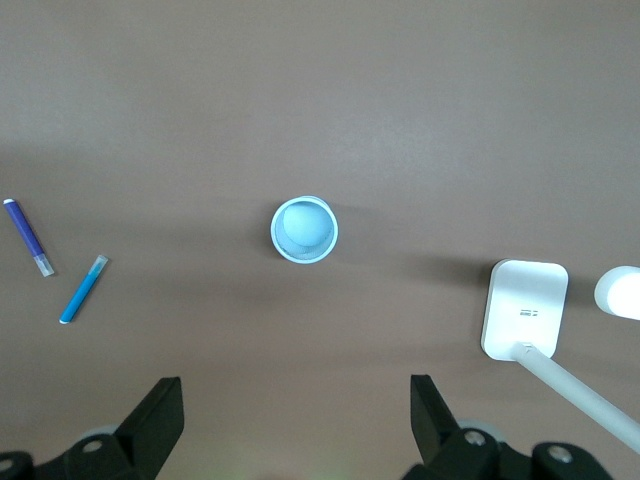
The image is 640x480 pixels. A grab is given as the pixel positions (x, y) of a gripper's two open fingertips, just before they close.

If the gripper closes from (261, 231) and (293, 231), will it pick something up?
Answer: Yes

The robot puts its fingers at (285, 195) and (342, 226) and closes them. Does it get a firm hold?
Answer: Yes

